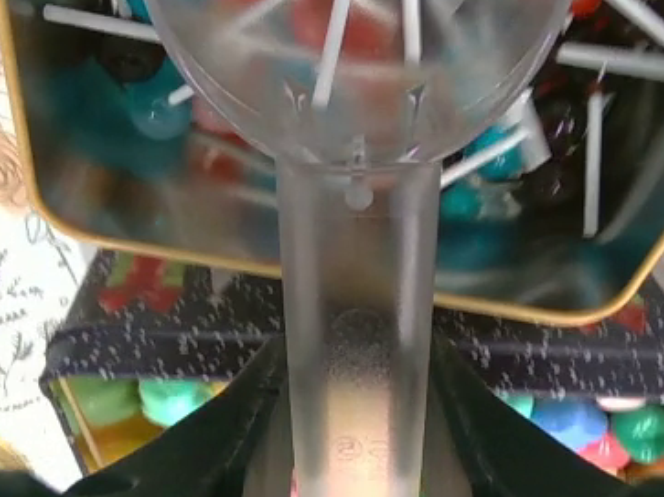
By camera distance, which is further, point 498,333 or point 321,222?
point 498,333

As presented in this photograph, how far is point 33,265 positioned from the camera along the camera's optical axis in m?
0.217

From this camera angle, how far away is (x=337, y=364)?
0.385 ft

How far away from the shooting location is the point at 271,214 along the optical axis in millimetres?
152

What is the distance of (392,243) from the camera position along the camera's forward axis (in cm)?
10.8

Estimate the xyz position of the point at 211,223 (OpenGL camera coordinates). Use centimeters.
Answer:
(-2.4, 0.5, -14.9)

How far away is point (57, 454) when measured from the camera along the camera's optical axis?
293mm

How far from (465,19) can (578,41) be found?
0.183 feet

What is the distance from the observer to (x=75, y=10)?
0.131m

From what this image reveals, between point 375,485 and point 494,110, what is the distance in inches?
2.79

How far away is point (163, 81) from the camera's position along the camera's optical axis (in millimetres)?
149

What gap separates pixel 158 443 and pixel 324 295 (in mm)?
34

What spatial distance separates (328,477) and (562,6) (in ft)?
0.284

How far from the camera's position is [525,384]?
15.2 centimetres

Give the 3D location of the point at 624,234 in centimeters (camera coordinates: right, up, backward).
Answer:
(5.8, 0.3, -14.0)

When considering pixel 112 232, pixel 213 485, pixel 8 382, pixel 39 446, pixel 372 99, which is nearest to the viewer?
pixel 213 485

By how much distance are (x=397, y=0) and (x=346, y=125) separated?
1.7 cm

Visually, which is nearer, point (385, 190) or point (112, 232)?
point (385, 190)

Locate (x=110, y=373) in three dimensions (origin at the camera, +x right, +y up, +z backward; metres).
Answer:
(-0.048, -0.027, -0.157)

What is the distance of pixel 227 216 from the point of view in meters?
0.151

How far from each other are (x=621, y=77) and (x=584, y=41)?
1.1 centimetres

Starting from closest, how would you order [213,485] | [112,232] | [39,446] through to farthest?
[213,485] → [112,232] → [39,446]

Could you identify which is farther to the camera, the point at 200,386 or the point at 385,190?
the point at 200,386
